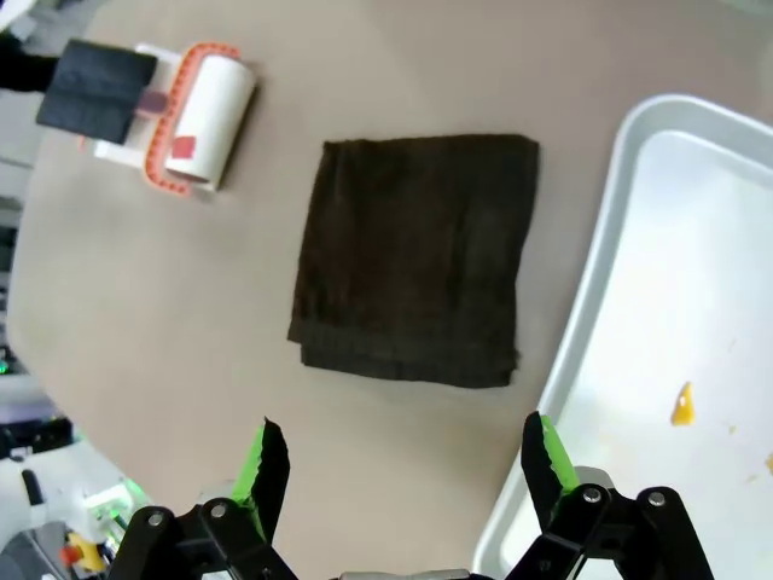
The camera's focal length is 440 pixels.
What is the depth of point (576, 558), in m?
0.069
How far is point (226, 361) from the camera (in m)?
0.353
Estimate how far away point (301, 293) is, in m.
0.319
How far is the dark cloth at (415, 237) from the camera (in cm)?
30.1
